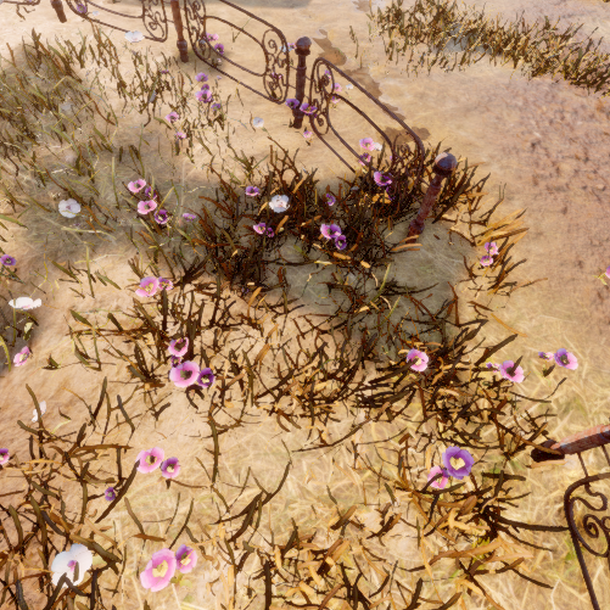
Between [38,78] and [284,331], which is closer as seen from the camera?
[284,331]

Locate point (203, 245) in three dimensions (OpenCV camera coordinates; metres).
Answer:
(-0.92, -0.55, 3.52)

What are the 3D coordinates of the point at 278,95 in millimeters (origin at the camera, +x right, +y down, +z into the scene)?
(-338, -2646, 4754)

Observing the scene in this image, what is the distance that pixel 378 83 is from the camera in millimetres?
5159

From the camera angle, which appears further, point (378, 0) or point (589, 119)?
point (378, 0)

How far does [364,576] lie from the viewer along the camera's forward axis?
218 cm

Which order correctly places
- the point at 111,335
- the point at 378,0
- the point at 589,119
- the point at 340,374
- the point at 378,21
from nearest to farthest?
the point at 340,374, the point at 111,335, the point at 589,119, the point at 378,21, the point at 378,0

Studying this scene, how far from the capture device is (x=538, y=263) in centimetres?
361

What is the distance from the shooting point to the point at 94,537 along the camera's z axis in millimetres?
2353

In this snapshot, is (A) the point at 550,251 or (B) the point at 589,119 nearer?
(A) the point at 550,251

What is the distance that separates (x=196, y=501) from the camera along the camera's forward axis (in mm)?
2429

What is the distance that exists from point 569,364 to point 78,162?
4.67 meters

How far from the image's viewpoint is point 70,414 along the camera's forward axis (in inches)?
111

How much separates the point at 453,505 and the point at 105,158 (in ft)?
14.6

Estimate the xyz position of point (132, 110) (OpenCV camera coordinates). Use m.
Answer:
(-1.96, -2.22, 4.32)

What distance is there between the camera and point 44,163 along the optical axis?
13.5 ft

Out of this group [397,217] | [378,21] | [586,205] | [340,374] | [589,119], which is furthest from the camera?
[378,21]

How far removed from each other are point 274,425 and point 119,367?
4.21 ft

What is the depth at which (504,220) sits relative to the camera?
11.2 ft

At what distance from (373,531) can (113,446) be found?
159 cm

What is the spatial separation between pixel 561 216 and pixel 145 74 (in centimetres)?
519

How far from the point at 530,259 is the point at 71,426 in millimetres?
4043

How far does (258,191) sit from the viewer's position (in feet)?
11.9
